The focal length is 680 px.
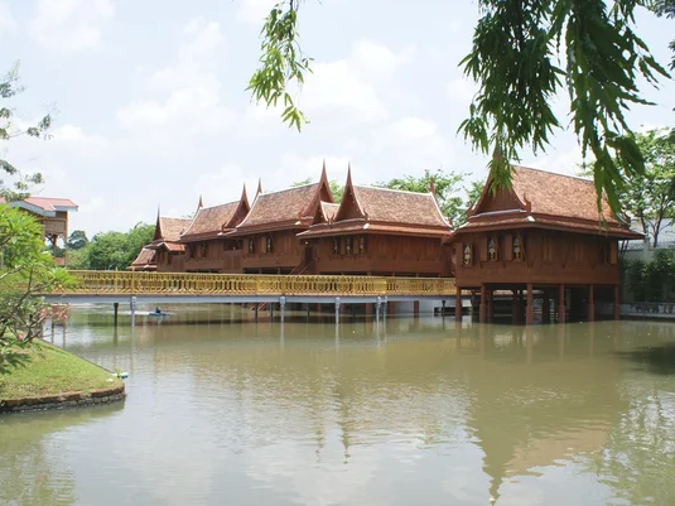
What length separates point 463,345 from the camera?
19.6 metres

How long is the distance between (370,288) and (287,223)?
10.7 meters

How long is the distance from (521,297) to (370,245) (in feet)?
23.7

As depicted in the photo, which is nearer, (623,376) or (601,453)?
(601,453)

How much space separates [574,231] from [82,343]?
1801 cm

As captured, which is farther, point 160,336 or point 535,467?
point 160,336

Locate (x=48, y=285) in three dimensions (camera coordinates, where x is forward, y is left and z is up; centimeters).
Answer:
(1161, 488, -56)

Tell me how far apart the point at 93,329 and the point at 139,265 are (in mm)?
32606

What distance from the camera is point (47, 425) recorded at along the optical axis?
8812 mm

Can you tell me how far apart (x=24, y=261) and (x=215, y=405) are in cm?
401

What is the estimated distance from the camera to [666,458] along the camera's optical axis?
7584 millimetres

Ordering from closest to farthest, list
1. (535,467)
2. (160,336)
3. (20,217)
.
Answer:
(535,467) < (20,217) < (160,336)

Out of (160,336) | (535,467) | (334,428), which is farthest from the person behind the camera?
(160,336)

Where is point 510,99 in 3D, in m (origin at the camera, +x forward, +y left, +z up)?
(2.89, -0.73, 0.65)

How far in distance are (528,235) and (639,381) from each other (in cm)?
1315

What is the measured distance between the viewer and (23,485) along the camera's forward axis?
6.59 meters

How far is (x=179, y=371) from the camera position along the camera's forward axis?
14.1 meters

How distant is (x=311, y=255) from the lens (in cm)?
3586

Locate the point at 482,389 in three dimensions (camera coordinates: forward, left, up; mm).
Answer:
(12084, -2570, -2413)

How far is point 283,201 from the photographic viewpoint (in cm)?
3910

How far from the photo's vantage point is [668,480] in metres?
6.84

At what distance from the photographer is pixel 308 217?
36.2 metres

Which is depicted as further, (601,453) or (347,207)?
(347,207)
